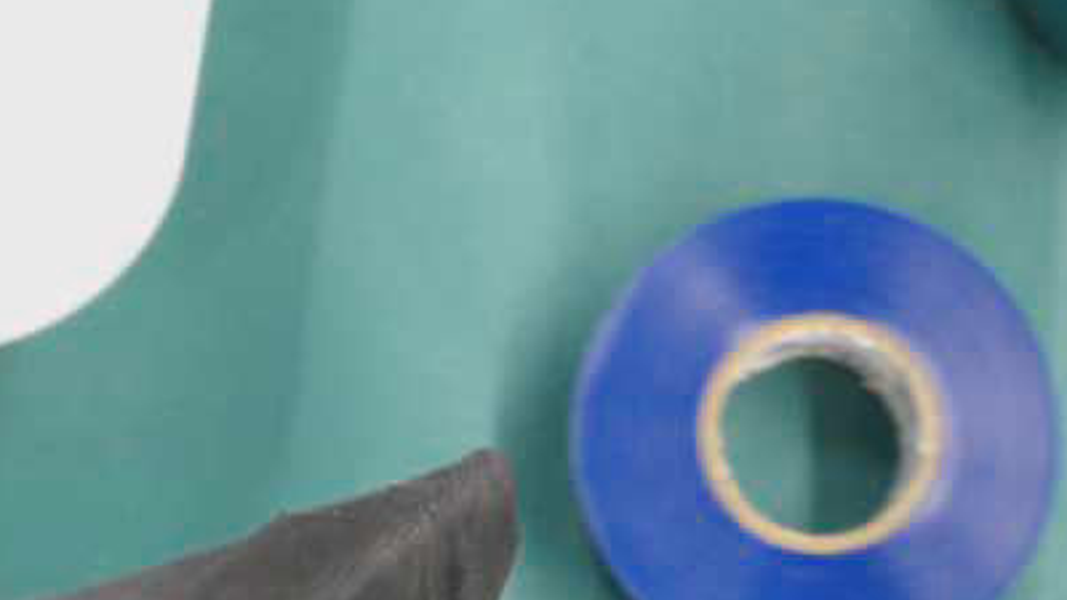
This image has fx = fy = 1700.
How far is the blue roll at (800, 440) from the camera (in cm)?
25.9
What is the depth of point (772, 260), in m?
0.258
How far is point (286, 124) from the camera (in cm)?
27.3
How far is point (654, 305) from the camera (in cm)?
25.5
